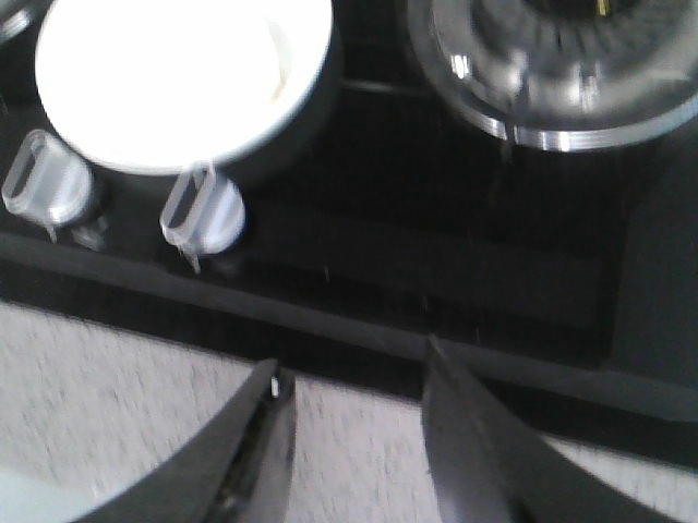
Input: What's the distance from my viewpoint to the spot at pixel <264, 170>?
Output: about 308 millimetres
Input: Q: distance between the spot at pixel <264, 170> and the spot at pixel <577, 420>?
Output: about 204 millimetres
Input: Which of the spot at pixel <659, 305> and the spot at pixel <441, 29> is the camera farther from?
Output: the spot at pixel <441, 29>
Input: how far is it the spot at pixel <361, 269> to the spot at pixel <633, 330>
Output: about 131 millimetres
